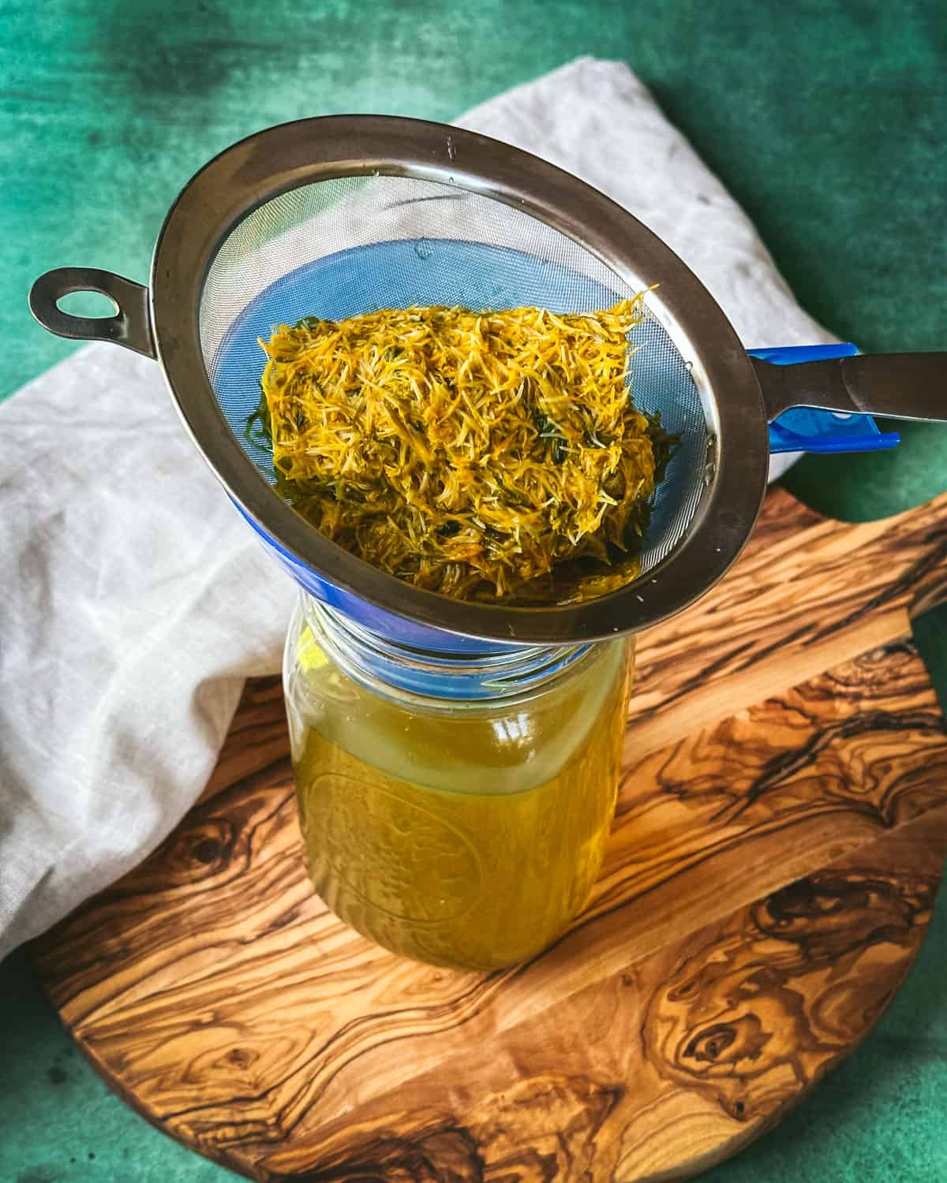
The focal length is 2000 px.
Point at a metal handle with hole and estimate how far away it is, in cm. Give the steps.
Position in the image: (89, 326)
Endpoints: (31, 288), (151, 326)
Size in the image = √((151 − 31)² + (326 − 288)²) = 126 px
True size ≈ 3.1 cm
Distance from the camera = focal length × true size ÷ size in the image = 2000 × 3.1 ÷ 126 = 49.2 cm
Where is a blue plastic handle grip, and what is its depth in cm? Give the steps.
Position in the image: (821, 421)
Endpoints: (769, 349), (855, 451)
Size in the image = √((855 − 769)² + (451 − 349)²) = 133 px
True size ≈ 3.7 cm
Distance from the camera = focal length × true size ÷ size in the image = 2000 × 3.7 ÷ 133 = 55.6 cm
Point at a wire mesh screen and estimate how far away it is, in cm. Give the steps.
Position in the image: (426, 269)
Endpoints: (224, 240), (689, 375)
Size in the image = √((689 − 224)² + (375 − 240)²) = 484 px
True size ≈ 13.8 cm
Distance from the camera = focal length × true size ÷ size in the image = 2000 × 13.8 ÷ 484 = 57.0 cm
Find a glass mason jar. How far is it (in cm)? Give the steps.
Position in the image: (454, 787)
Endpoints: (286, 652), (585, 893)
Size in the image = √((585 − 286)² + (893 − 652)²) = 384 px
True size ≈ 11.0 cm
Distance from the camera = focal length × true size ÷ size in the image = 2000 × 11.0 ÷ 384 = 57.3 cm
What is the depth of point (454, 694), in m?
0.542
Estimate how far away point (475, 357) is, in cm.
50.5
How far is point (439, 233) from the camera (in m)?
0.580
